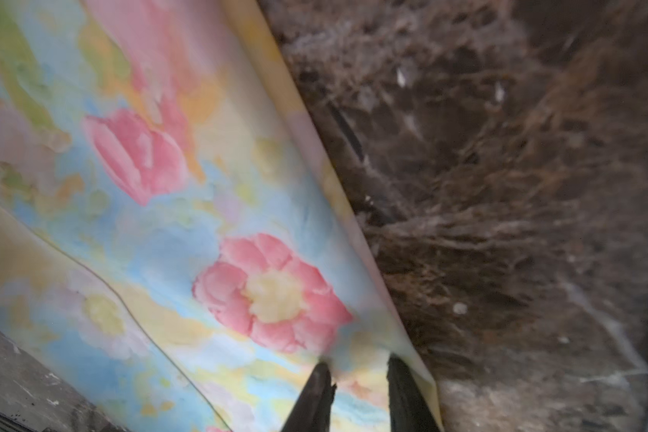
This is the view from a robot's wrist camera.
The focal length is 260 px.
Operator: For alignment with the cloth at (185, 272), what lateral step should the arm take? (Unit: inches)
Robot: The side offset from the fingertips to the cloth at (185, 272) works out to 2.5 inches to the left.
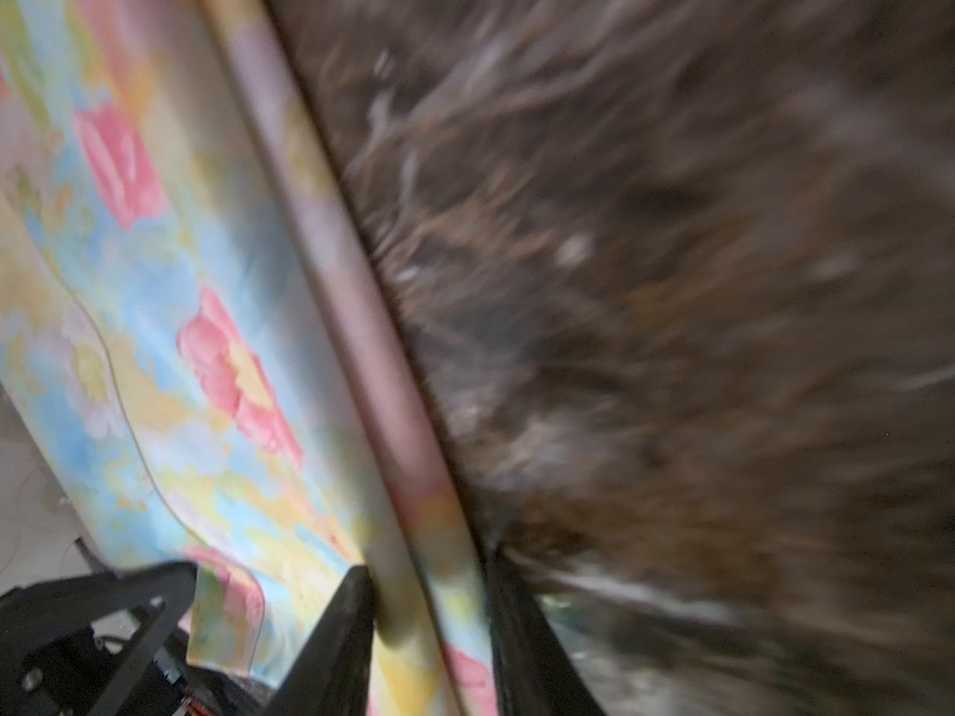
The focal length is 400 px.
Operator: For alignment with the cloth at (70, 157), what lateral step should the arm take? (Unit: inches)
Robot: The side offset from the fingertips to the cloth at (70, 157) works out to 3.8 inches to the left.
